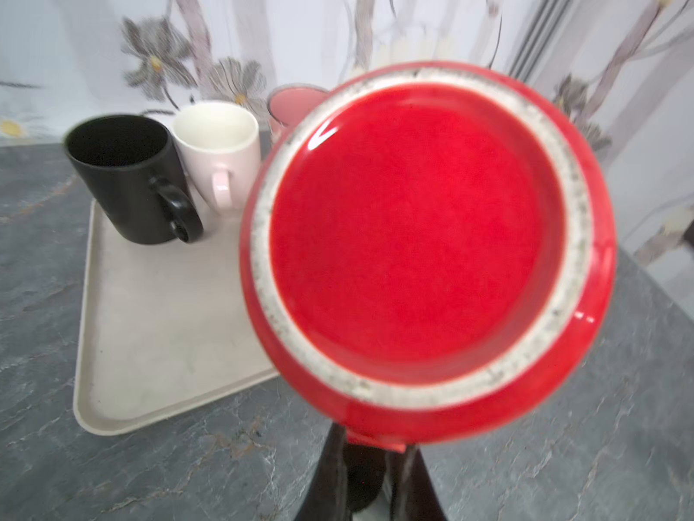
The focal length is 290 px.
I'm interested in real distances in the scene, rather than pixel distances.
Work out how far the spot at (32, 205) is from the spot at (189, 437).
Roughly 0.311 meters in a straight line.
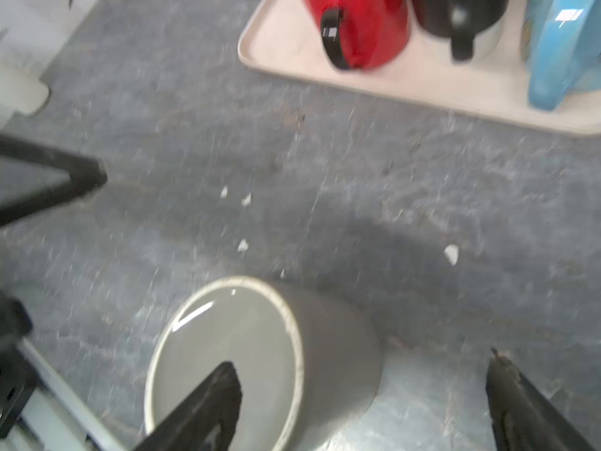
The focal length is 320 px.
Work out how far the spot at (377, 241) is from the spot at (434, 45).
Roughly 0.175 meters in a straight line.
